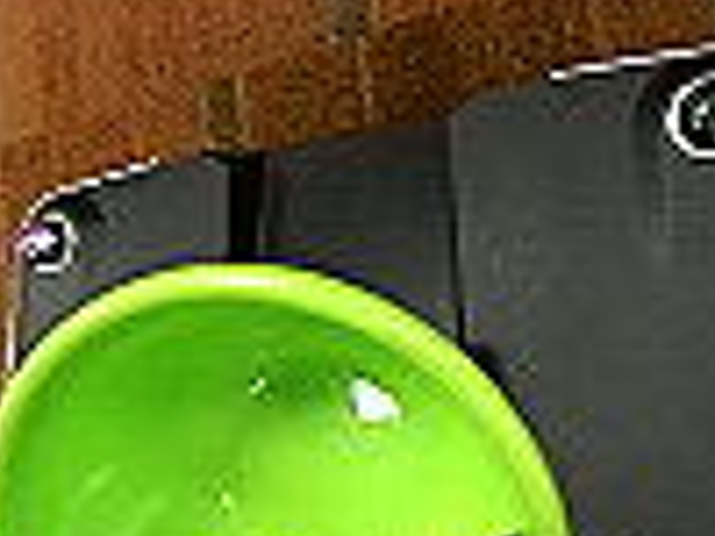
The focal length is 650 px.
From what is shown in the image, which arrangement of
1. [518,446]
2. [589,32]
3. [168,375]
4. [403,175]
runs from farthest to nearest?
1. [589,32]
2. [403,175]
3. [168,375]
4. [518,446]

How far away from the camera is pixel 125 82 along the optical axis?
950mm

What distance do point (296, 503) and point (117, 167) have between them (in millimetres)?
875

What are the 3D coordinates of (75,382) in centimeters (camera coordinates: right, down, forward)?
(-6.0, 2.5, 14.9)

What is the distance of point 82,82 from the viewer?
38.73 inches

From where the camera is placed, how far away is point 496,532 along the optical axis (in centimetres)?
14.2

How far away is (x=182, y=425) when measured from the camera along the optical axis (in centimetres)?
16.4

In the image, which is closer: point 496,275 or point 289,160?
point 496,275

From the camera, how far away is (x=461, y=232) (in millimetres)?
463

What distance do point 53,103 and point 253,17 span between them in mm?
339

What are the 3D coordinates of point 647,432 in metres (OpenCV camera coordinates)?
(0.186, 0.107, 0.394)

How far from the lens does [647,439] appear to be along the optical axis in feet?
1.29

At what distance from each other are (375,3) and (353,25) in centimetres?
3.6

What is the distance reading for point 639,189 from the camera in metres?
0.41

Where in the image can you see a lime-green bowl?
(260, 468)

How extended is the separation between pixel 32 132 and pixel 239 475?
38.91 inches

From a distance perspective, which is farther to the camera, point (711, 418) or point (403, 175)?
point (403, 175)

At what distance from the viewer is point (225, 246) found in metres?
0.54
